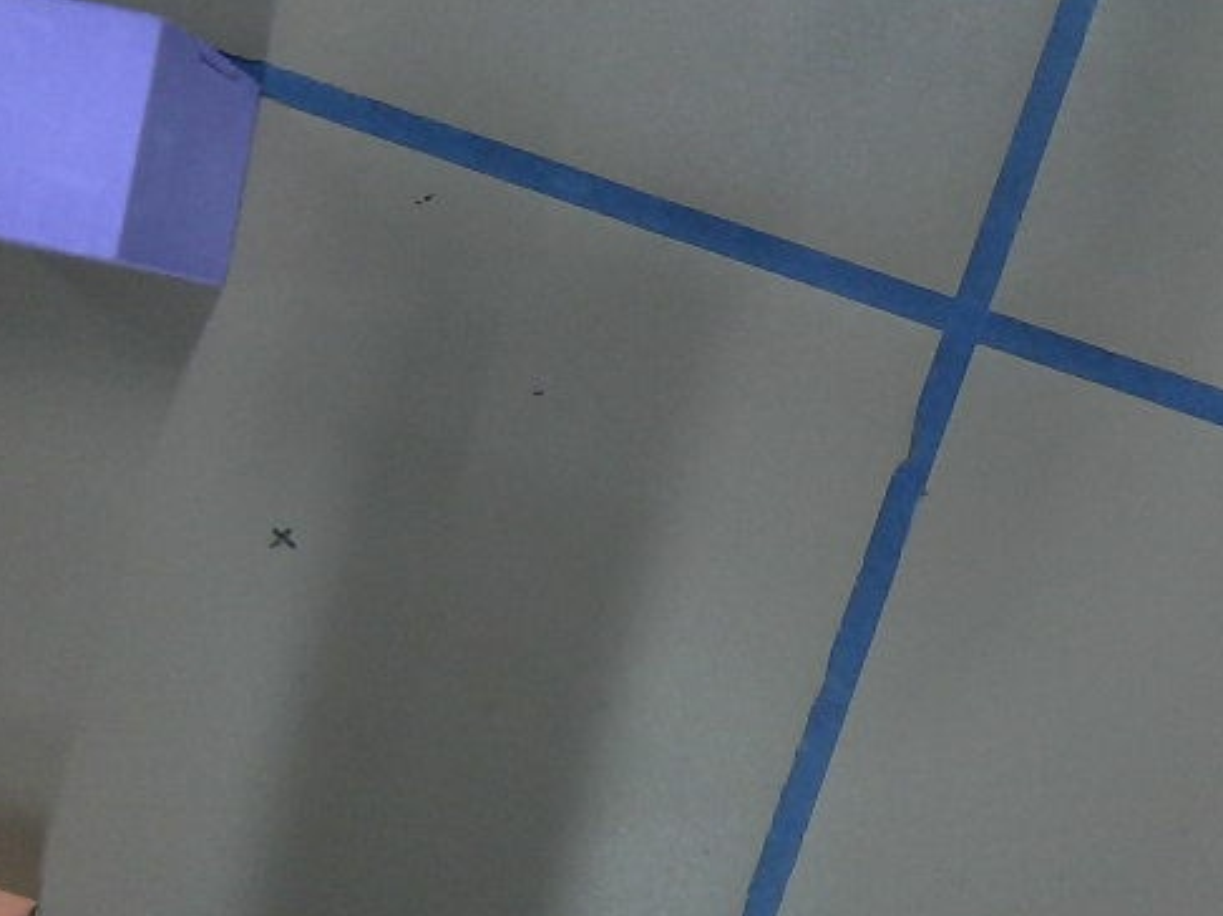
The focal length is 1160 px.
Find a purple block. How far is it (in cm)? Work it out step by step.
Location: (74, 127)
Edge pixels: (51, 247), (100, 5)
Apparent size = sqrt((100 - 51)**2 + (247 - 5)**2) = 247 px
True size ~ 5.8 cm
Distance from the camera = focal length * true size / apparent size = 1160 * 5.8 / 247 = 27.2 cm
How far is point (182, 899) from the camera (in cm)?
33.5
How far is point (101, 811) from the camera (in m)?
0.335
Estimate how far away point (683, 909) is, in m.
0.334
